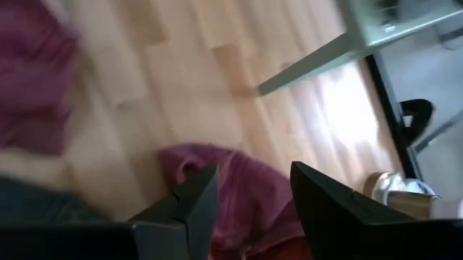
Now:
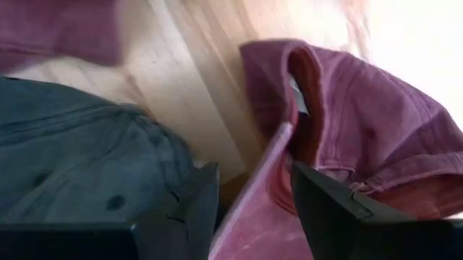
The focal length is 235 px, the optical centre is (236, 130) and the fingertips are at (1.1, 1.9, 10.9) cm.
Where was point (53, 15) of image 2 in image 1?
[14, 121]
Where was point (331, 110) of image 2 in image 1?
[229, 189]
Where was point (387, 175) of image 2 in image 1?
[267, 239]
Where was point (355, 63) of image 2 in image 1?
[242, 158]
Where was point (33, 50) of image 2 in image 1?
out of view
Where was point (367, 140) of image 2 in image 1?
[255, 211]
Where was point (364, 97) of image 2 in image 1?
[249, 182]
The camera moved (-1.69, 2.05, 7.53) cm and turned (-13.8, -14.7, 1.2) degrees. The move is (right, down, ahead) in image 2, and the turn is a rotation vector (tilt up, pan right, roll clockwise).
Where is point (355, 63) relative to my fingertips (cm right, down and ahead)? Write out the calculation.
Same point in image 1: (242, 158)
Lens distortion: small
Corrected for the turn = (242, 158) rotated by (13.8, 14.7, -1.2) degrees = (304, 100)
Parallax in x = 304 - 355 = -51 px
Pixels from centre = 304 - 236 = 68 px
Depth = (focal length * move right - pixels from centre * move ahead) / parallax = (235 * (-1.69) - 68 * 7.53) / (-51) = (-397.15 - 512.04) / (-51) = -909.19 / (-51) = 17.8 cm
Right of the camera = (x - centre x) * depth / focal length = (355 - 236) * 17.8 / 235 = 9.0 cm
Down from the camera = (y - centre y) * depth / focal length = (63 - 130) * 17.8 / 235 = -5.1 cm
Offset = (right, down, depth) - fingertips = (9.0, -5.1, 17.8) - (1.1, 1.9, 10.9) = (7.9, -7.0, 6.9) cm
Between the fingers? no
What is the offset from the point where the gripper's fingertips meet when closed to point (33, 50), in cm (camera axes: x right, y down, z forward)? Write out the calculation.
Same point in image 1: out of view, so can't triangulate
Depth by eye ≈ 14.1 cm
Right of the camera ≈ -12.3 cm
Down from the camera ≈ -4.9 cm
Offset = (right, down, depth) - fingertips = (-12.3, -4.9, 14.1) - (1.1, 1.9, 10.9) = (-13.4, -6.8, 3.2) cm
Between the fingers? no
